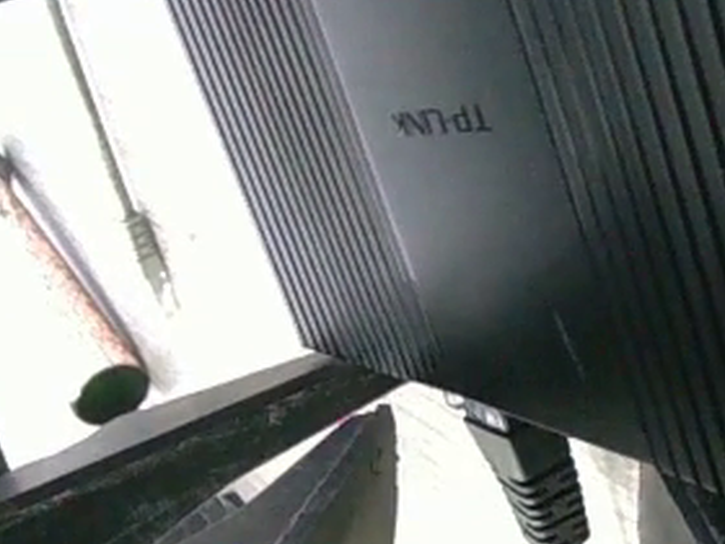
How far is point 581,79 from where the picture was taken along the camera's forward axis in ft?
0.272

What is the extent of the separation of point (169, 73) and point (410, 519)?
125mm

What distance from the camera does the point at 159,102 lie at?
1.021ft

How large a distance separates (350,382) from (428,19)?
0.072 meters

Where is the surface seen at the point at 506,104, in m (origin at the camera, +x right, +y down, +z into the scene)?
(0.012, -0.014, 0.094)

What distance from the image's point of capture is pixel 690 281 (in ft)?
0.267

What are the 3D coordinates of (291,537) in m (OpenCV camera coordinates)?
(-0.006, 0.024, 0.101)

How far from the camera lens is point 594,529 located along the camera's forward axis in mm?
176

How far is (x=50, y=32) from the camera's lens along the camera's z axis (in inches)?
15.73

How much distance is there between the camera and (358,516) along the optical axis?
0.119 metres

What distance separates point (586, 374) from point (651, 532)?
1.07 inches

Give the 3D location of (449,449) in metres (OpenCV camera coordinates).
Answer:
(0.018, 0.036, 0.224)

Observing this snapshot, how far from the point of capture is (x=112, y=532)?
145 mm

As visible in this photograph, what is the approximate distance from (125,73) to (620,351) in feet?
0.859

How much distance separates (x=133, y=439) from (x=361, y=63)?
64 mm

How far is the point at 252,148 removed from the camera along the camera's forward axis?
156 millimetres

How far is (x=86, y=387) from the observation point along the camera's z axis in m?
0.548
